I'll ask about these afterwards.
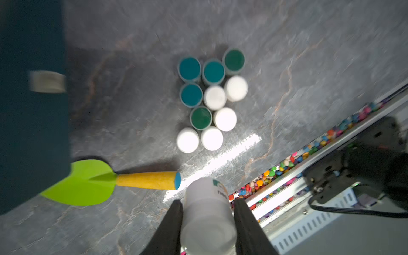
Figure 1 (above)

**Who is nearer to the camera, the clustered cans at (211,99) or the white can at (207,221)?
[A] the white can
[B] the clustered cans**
A

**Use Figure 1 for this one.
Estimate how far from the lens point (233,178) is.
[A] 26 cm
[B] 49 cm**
A

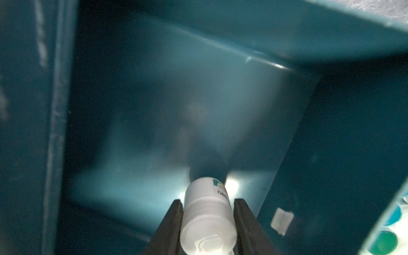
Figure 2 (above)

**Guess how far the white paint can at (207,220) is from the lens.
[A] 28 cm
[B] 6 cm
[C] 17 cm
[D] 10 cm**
B

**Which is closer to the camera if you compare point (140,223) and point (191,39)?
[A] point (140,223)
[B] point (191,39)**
B

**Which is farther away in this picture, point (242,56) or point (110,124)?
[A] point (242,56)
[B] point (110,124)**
B

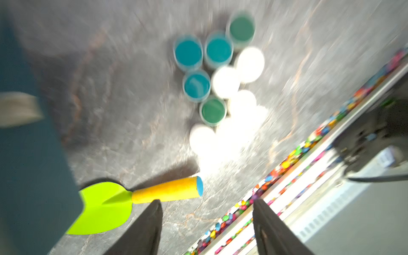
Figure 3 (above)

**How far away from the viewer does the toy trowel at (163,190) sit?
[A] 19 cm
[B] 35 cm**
A

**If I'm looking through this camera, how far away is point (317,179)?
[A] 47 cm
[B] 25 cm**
B

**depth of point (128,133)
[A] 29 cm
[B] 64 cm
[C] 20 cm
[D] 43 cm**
C

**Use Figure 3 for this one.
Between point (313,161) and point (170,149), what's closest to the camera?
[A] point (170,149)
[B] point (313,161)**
A

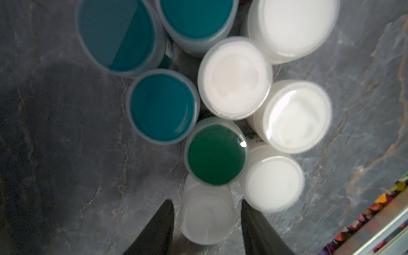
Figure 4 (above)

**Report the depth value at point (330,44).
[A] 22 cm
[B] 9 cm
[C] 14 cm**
B

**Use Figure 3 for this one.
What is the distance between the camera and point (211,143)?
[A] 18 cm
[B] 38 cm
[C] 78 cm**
A

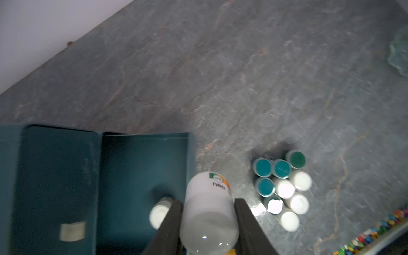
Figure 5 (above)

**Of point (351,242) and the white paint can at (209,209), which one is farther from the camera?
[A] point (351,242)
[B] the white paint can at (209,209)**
A

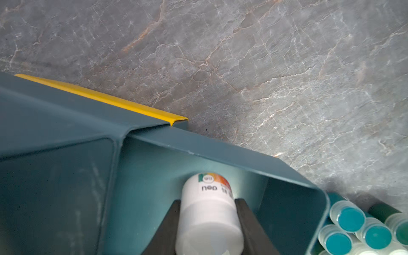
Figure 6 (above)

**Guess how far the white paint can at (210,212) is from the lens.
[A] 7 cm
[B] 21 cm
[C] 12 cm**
A

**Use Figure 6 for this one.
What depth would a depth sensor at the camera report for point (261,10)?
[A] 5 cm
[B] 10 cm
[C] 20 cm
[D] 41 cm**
C

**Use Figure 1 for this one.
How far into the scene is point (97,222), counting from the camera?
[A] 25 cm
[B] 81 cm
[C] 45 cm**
A

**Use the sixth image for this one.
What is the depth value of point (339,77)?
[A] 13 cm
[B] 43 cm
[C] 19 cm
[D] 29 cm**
C

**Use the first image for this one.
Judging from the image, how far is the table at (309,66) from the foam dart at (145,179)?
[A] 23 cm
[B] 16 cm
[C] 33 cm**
C

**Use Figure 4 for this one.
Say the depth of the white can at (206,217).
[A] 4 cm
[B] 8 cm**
B

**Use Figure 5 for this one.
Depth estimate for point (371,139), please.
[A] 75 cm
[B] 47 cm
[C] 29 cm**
C

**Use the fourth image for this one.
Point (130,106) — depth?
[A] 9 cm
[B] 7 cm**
B

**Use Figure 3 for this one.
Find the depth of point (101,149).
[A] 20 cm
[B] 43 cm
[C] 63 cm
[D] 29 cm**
A

